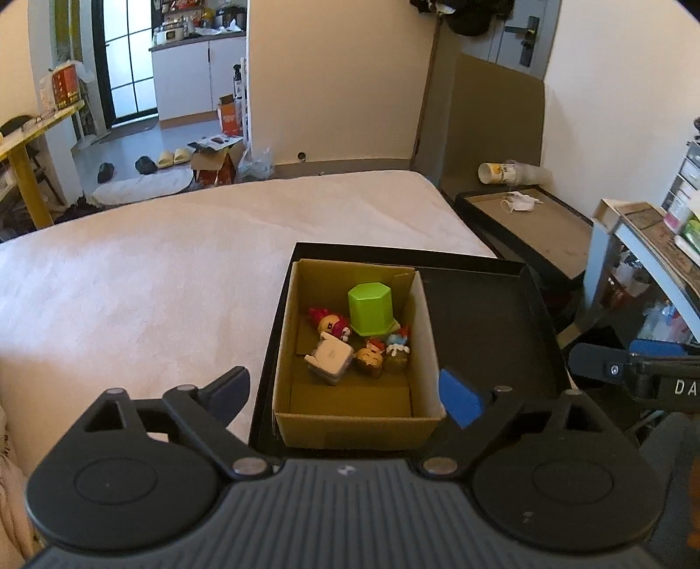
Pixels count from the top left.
Answer: to be horizontally centred in the photo, the dark framed board at x=533, y=219 moves left.
The face mask lies, in relation to the green hexagonal block at x=372, y=309, on the right side of it in the image.
Taking the face mask as reference, the brown figurine at x=369, y=359 appears on the left side in the photo.
As the camera sees it, getting the face mask at x=520, y=202 to the black tray at x=485, y=315 takes a move of 258 mm left, 280 mm down and 297 mm back.
Against the face mask, in depth from the camera, the red-haired figurine at x=332, y=324 is closer.
Left/right direction to push the red-haired figurine at x=332, y=324 to the black tray at x=485, y=315: right.
